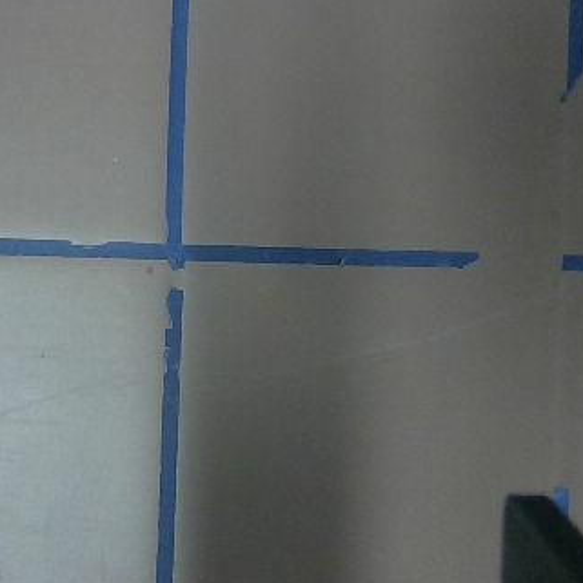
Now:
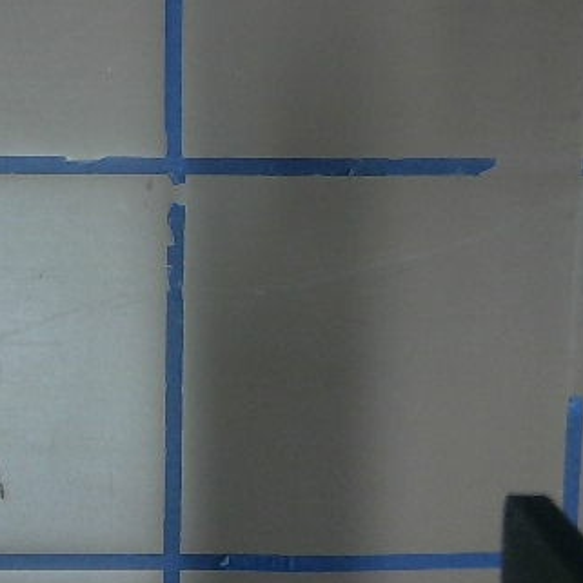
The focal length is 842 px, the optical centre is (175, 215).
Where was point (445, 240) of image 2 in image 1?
[432, 330]
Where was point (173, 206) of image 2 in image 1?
[172, 290]
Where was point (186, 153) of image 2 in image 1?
[185, 240]
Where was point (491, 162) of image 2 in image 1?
[475, 256]
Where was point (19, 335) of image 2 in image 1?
[19, 413]
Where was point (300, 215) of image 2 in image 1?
[293, 302]
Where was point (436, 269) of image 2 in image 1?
[424, 358]
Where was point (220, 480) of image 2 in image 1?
[212, 564]
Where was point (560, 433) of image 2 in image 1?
hidden
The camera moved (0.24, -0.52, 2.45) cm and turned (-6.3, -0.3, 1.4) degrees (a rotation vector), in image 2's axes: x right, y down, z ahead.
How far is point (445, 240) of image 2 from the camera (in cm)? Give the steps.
Match in image 1: (432, 330)
Lens distortion: small
With the camera's turn undone = (432, 330) rotated by (6.3, 0.3, -1.4) degrees = (436, 231)
Disparity in x = 436 - 445 = -9 px, too small to triangulate
Depth by eye: about 49.5 cm
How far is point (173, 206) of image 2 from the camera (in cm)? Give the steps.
Match in image 1: (172, 290)
Lens distortion: small
With the camera's turn undone = (172, 290) rotated by (6.3, 0.3, -1.4) degrees = (177, 197)
Disparity in y = 197 - 206 = -9 px, too small to triangulate
Depth by eye: about 49.0 cm
